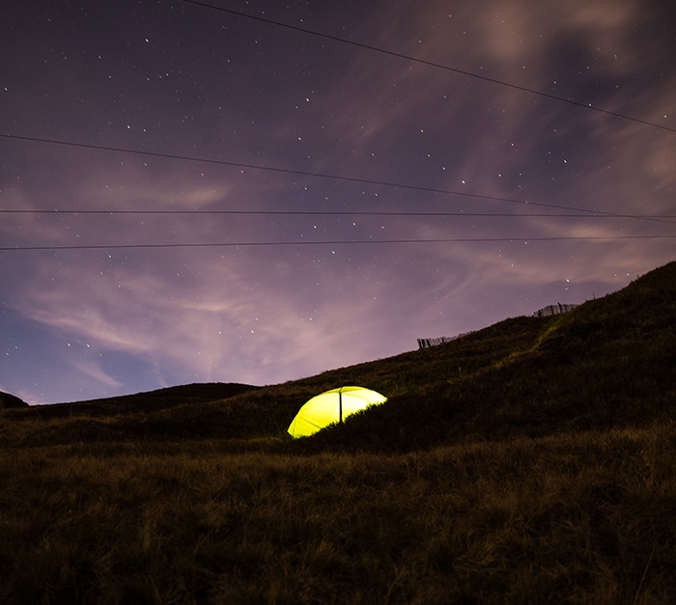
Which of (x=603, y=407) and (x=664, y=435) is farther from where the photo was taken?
(x=603, y=407)

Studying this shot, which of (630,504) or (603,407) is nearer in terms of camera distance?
(630,504)

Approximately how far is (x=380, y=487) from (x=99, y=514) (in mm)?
3393

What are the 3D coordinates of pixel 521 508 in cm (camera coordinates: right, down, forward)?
(182, 205, 449)

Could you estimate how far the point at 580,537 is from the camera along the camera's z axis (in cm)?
382

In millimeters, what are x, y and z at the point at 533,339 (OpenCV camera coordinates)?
(12982, 2436, 29891)

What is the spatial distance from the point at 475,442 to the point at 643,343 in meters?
8.63

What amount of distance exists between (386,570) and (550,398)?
33.7 ft

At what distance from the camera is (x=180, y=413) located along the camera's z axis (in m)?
22.7

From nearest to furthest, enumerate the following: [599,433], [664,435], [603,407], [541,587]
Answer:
1. [541,587]
2. [664,435]
3. [599,433]
4. [603,407]

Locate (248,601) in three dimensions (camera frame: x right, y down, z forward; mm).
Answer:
(-609, 2040, 3068)

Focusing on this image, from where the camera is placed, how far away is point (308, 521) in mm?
4566

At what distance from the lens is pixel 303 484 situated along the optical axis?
6.27 metres

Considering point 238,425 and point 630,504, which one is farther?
point 238,425

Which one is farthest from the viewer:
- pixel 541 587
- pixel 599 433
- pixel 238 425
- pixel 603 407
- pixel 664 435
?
pixel 238 425

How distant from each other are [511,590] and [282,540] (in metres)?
2.04

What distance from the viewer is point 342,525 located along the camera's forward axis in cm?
460

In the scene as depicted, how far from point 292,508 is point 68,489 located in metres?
2.94

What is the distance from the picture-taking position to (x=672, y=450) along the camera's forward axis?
19.2ft

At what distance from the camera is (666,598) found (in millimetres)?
2975

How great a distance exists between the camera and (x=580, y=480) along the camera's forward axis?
5004 mm

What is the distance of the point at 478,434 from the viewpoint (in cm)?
1098

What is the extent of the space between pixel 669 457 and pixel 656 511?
1769 mm
